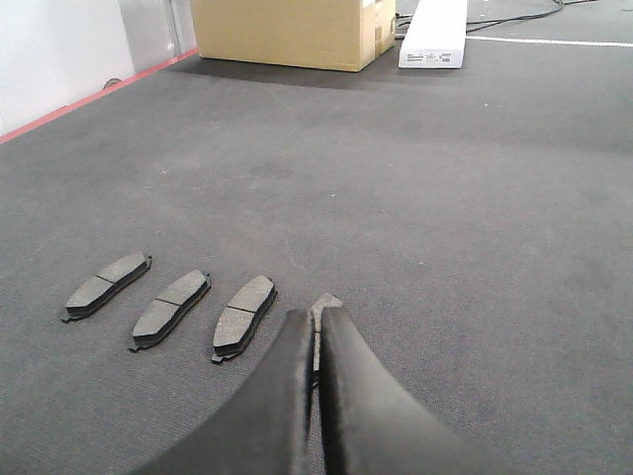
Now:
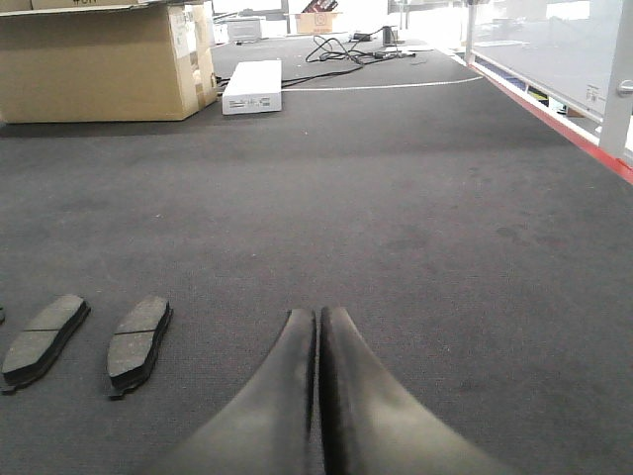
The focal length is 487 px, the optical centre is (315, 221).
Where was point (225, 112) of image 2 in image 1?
[401, 65]
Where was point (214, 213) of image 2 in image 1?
[385, 201]
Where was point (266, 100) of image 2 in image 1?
[446, 56]
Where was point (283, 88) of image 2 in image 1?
[467, 35]
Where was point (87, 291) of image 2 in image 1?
[274, 271]
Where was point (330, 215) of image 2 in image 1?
[504, 226]
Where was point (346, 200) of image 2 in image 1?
[524, 209]
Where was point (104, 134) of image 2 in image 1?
[285, 81]
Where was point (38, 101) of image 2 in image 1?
[230, 39]
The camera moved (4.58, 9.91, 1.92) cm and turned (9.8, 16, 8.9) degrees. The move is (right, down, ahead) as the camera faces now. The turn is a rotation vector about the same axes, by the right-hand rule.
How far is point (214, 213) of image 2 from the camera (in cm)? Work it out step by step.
Match in image 1: (385, 201)
Lens distortion: small
Corrected for the turn = (385, 201) rotated by (-9.8, -16, -8.9) degrees = (251, 285)
Shift in y = 285 - 213 = 72 px
Pixels from centre = 285 - 221 = 64 px
Depth = (focal length * move down - pixels from centre * move ahead) / shift = (487 * 9.91 - 64 * 1.92) / 72 = (4826.17 - 122.88) / 72 = 4703.29 / 72 = 65.3 cm
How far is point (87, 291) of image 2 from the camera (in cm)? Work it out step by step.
Match in image 1: (274, 271)
Lens distortion: small
Corrected for the turn = (274, 271) rotated by (-9.8, -16, -8.9) degrees = (142, 382)
Shift in y = 382 - 291 = 91 px
Pixels from centre = 382 - 221 = 161 px
Depth = (focal length * move down - pixels from centre * move ahead) / shift = (487 * 9.91 - 161 * 1.92) / 91 = (4826.17 - 309.12) / 91 = 4517.05 / 91 = 49.6 cm
